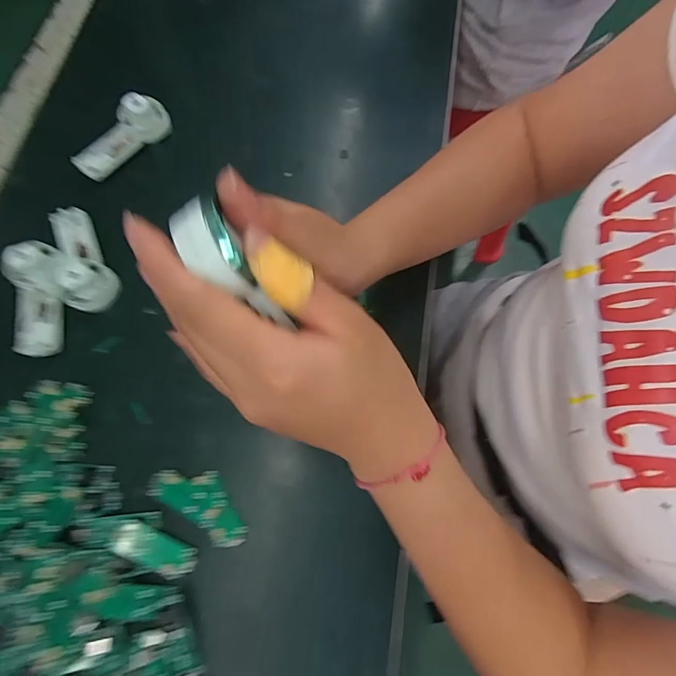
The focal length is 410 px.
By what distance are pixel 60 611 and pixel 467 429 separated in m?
0.34

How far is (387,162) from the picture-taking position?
38.3cm

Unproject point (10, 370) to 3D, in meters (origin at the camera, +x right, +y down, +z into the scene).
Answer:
(-0.252, 0.025, 0.311)

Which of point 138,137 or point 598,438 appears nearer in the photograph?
point 598,438

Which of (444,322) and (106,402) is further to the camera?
(444,322)

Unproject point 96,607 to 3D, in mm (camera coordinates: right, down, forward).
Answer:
(-146, 163, 246)

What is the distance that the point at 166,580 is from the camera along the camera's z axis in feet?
0.86

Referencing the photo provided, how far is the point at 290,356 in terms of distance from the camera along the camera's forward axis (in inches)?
5.86

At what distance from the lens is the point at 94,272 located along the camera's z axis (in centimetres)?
32.4

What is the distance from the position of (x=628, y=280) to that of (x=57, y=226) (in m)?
0.40

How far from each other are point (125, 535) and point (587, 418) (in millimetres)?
288

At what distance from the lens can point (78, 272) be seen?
0.31 meters

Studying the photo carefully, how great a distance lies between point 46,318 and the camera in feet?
1.05

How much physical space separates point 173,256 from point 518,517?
14.61 inches

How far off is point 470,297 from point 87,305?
15.76 inches

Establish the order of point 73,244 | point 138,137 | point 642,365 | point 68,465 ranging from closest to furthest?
1. point 642,365
2. point 68,465
3. point 73,244
4. point 138,137

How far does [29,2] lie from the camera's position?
1.561 ft

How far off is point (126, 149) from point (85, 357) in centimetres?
19.9

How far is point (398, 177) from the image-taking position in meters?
0.38

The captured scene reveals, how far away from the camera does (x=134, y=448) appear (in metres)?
0.30

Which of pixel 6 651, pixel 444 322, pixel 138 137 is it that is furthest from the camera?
pixel 444 322

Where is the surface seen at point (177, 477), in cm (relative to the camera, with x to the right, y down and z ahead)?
(-11.4, 9.9, 28.6)

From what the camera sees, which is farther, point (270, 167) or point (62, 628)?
point (270, 167)
